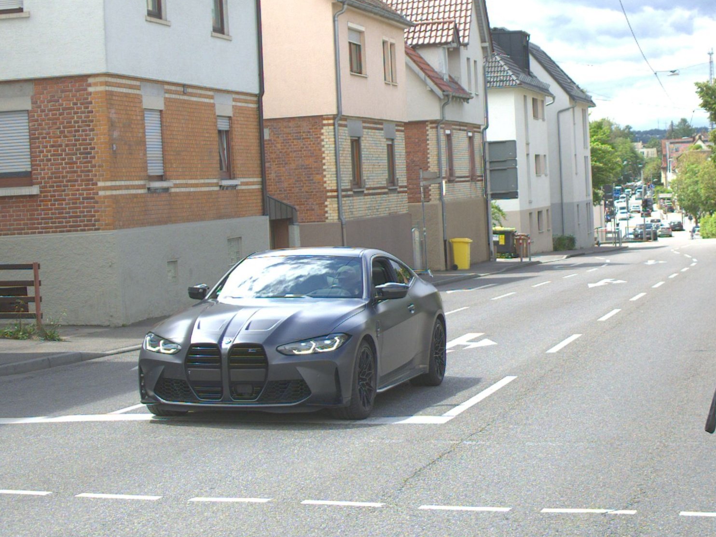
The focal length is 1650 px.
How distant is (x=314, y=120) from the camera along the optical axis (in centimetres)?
4303

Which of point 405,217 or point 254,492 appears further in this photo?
point 405,217

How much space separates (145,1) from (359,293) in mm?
15742

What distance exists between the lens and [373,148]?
4556 centimetres

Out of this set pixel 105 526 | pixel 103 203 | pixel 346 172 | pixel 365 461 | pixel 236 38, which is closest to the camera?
pixel 105 526

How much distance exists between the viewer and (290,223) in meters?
38.9

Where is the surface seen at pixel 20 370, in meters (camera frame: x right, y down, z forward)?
(-4.04, 1.21, 19.69)

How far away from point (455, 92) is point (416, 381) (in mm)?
40817

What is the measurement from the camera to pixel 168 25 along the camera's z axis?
30469mm

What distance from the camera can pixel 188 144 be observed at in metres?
31.3

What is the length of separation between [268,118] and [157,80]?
21.8ft

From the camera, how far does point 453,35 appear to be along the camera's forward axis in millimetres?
57224

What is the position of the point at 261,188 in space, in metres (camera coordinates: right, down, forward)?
(-2.08, -1.71, 35.50)

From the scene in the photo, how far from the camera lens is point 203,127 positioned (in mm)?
32187

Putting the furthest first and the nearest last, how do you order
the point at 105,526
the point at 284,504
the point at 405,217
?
the point at 405,217, the point at 284,504, the point at 105,526

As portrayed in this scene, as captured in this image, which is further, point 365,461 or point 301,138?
point 301,138

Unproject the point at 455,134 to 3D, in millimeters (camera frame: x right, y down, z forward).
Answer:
(3282, -4501, 55945)

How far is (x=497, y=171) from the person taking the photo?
6423cm

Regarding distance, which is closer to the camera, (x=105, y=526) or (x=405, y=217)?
(x=105, y=526)

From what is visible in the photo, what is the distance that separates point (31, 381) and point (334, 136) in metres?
24.6

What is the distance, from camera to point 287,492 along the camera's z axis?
9972mm

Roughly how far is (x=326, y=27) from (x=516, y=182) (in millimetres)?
22550

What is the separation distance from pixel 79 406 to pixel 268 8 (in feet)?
71.6
